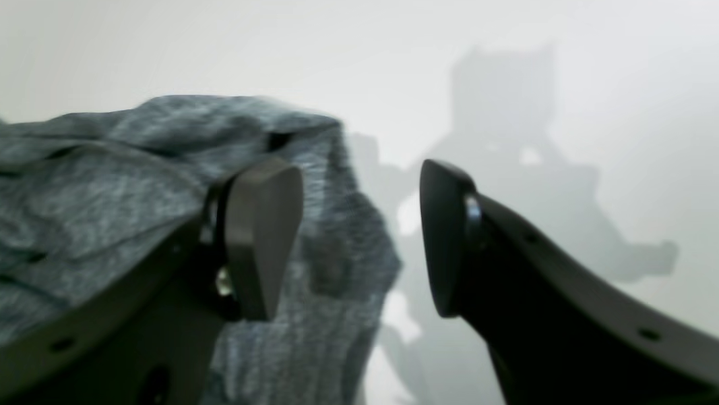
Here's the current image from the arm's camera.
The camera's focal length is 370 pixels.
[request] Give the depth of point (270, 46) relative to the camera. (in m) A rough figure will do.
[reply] approximately 0.21 meters
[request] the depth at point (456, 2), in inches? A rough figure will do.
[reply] approximately 8 inches
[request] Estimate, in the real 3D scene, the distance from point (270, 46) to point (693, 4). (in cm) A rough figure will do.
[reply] approximately 22 centimeters
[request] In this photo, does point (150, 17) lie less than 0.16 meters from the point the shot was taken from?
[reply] no
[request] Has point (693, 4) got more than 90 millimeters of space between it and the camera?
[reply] yes
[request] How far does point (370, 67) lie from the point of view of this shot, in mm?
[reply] approximately 204 millimeters
